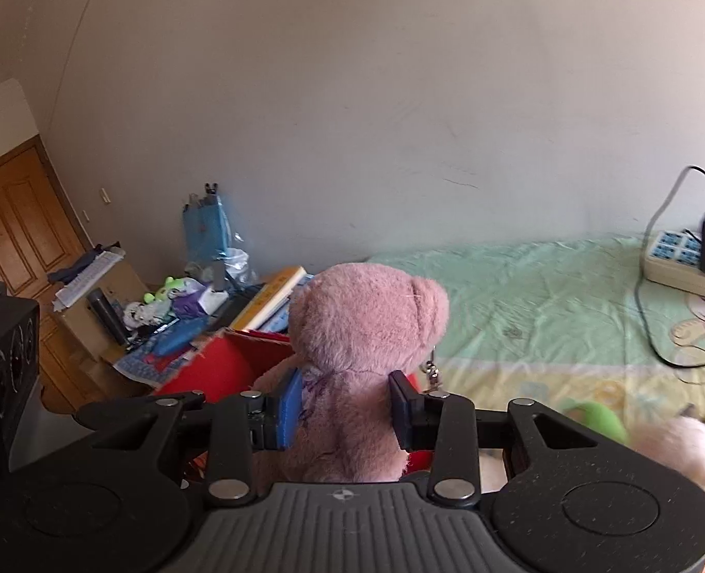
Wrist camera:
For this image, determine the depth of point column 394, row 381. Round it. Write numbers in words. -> Twelve centimetres.
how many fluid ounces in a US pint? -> 16 US fluid ounces
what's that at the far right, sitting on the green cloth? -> It's a power strip with a black cord by it.
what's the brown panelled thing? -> It's a wooden door.
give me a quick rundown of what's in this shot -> A black two-jaw gripper is around a pink plush bear in front of a red box, with a cluttered pile on the left and a green-covered surface on the right against a plain wall.
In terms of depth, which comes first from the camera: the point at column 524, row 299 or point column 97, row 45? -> The point at column 524, row 299.
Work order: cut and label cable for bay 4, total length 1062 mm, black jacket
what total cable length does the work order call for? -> 1062 mm
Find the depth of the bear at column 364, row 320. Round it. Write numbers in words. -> Thirteen centimetres.
